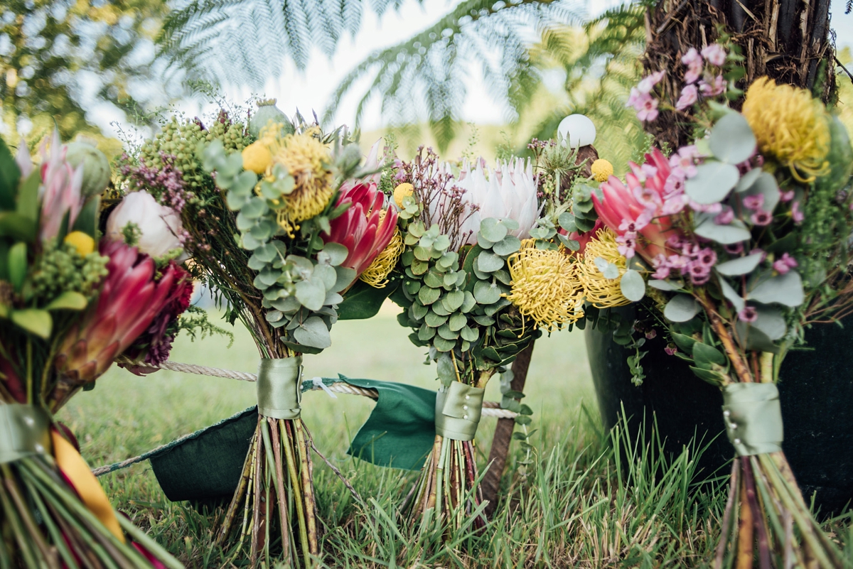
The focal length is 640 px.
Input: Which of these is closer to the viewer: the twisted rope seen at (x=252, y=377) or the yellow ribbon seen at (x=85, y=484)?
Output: The yellow ribbon
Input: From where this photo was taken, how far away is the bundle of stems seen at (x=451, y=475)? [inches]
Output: About 32.1 inches
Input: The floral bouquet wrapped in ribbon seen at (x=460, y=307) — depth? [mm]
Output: About 778 millimeters
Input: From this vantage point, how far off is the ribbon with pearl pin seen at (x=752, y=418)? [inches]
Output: About 23.6 inches
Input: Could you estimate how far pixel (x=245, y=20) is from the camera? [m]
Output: About 1.017 meters
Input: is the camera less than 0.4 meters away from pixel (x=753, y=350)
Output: No
